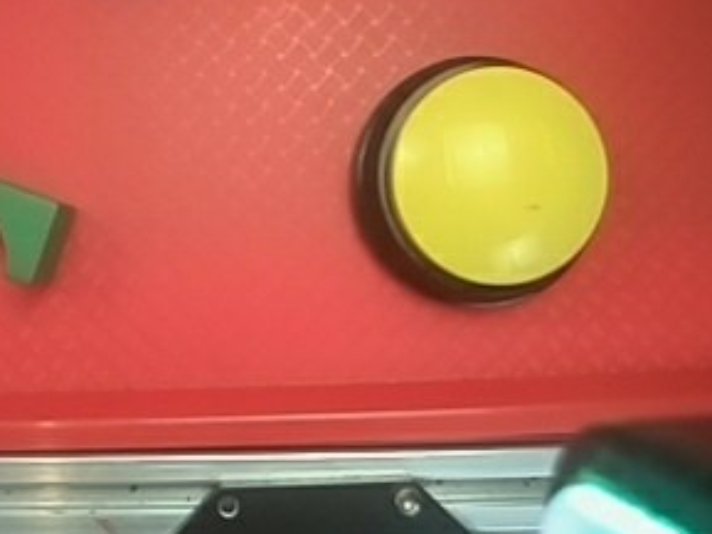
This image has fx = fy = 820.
Is the yellow button at (489, 178) out past 70 centimetres from the camera? Answer yes or no.

no

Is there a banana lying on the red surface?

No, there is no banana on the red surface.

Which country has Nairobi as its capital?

Nairobi is the capital of Kenya.

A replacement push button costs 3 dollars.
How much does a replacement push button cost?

A replacement push button costs 3 dollars.

If I drew a straight line from the red tray at (237, 328) to the yellow button at (489, 178), how long would it be? Tell me briefly.

Close to 9.9 centimetres.

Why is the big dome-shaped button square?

The button isn't square; it is round.

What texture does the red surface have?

A raised crisscross, woven-looking pattern

